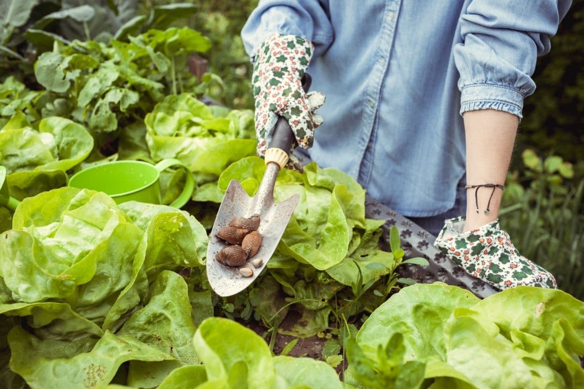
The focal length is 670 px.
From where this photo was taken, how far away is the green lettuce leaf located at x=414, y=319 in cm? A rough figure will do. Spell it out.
Sixty-nine centimetres.
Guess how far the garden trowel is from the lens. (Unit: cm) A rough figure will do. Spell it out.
Eighty-one centimetres.
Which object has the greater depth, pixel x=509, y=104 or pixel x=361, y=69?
Pixel x=361, y=69.
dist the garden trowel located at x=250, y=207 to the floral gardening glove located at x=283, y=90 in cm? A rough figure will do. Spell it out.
Sixteen centimetres.
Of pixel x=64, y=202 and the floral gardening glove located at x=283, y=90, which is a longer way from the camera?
The floral gardening glove located at x=283, y=90.
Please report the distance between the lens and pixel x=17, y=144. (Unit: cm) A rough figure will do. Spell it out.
Eighty-eight centimetres.
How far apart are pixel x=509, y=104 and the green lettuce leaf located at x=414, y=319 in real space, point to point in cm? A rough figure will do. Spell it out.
Twenty-nine centimetres.
